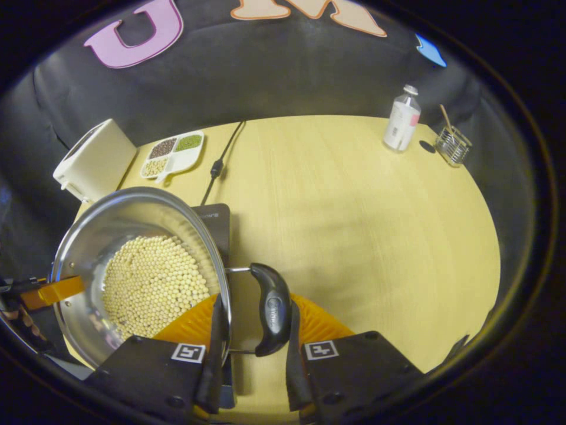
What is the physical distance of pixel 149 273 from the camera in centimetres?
17.7

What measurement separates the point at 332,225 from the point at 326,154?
17.5 cm

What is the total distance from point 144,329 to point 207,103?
1.724 feet

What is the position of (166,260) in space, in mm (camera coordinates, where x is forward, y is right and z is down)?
(187, -136, 65)

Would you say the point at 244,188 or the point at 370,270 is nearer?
the point at 370,270

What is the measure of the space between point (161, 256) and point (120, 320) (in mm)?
124

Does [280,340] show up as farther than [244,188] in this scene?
No

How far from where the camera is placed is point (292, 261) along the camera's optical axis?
25.1cm

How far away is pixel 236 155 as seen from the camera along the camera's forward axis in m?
0.371

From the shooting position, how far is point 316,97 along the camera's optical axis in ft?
1.316

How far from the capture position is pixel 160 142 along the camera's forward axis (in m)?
0.393

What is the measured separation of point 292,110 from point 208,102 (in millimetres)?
215

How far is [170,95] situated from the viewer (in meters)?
0.319

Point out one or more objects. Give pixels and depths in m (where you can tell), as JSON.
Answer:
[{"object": "black cord", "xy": [219, 163]}, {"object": "yellow table", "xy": [355, 224], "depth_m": 0.278}, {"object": "clear bottle", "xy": [401, 121]}, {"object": "little wire holder", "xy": [452, 144]}]

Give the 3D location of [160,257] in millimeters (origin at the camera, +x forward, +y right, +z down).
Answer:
(189, -146, 62)

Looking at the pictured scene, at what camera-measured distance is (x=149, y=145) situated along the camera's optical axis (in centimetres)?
41.4

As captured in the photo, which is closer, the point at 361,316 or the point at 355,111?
the point at 361,316

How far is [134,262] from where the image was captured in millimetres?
181
